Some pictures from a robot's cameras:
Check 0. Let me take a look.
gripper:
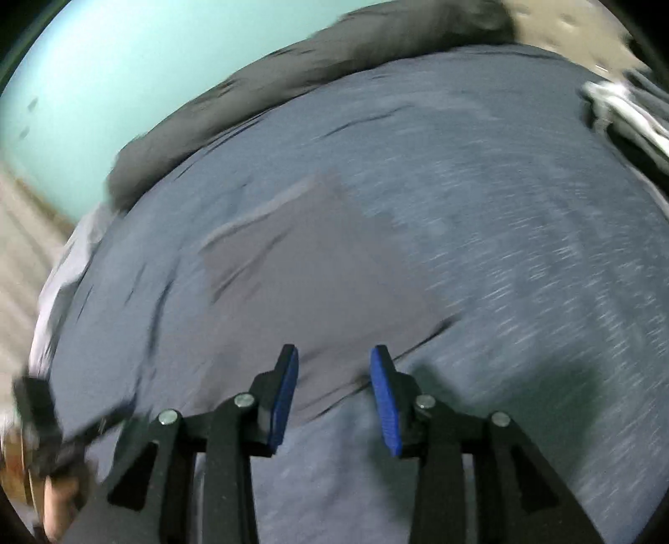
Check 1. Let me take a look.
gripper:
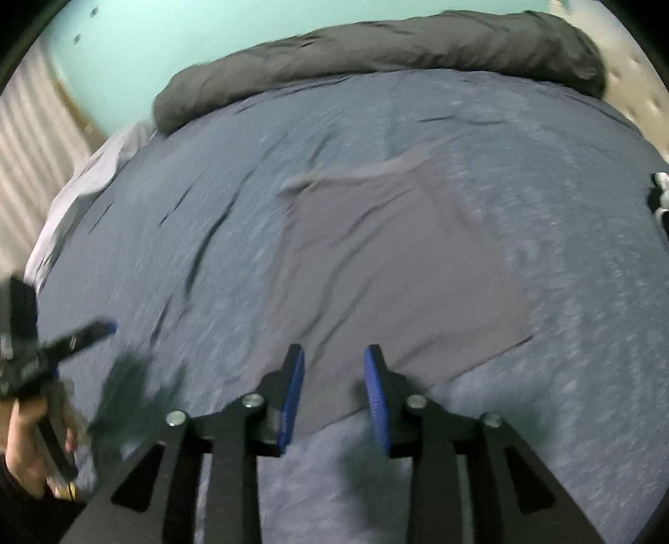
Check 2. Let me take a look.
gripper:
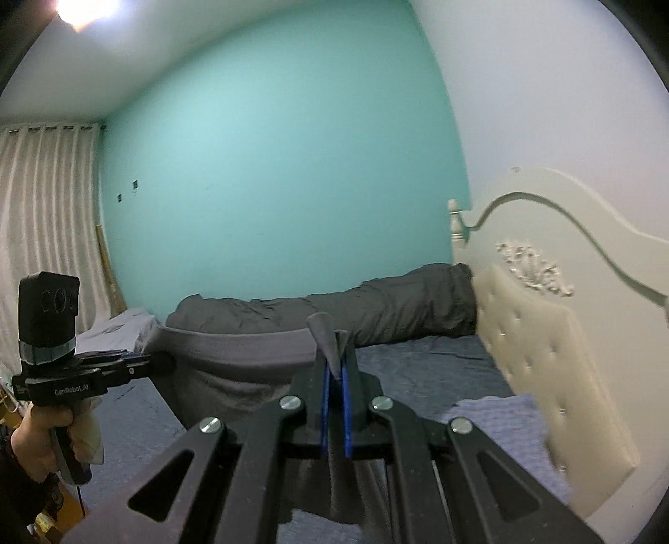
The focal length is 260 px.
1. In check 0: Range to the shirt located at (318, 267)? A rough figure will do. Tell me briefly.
23cm from the camera.
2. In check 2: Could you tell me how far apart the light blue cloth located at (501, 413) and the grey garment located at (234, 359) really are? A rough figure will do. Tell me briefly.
Close to 39cm.
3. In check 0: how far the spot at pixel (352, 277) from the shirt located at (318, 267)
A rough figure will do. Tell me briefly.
~4cm
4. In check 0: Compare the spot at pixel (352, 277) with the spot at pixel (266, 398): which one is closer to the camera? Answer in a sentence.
The spot at pixel (266, 398) is nearer.
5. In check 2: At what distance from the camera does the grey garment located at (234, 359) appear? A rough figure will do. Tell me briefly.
Around 15cm.
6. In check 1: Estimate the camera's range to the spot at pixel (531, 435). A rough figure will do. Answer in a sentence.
The spot at pixel (531, 435) sits about 11cm away.
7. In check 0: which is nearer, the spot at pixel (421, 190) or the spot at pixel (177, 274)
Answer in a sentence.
That would be the spot at pixel (421, 190).
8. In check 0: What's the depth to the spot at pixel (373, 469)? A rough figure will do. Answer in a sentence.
The depth is 13cm.
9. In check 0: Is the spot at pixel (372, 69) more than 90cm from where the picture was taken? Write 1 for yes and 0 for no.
0
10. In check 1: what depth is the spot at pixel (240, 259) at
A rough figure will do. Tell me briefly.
Approximately 26cm.
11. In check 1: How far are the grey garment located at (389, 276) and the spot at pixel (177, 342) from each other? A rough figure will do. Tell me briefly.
Just about 22cm.
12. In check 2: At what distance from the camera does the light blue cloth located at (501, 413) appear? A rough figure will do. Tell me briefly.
Somewhere near 30cm.
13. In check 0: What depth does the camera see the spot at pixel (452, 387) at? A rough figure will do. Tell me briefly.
Roughly 13cm from the viewpoint.
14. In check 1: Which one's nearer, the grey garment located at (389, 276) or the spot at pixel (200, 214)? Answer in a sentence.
Pretty sure it's the grey garment located at (389, 276).
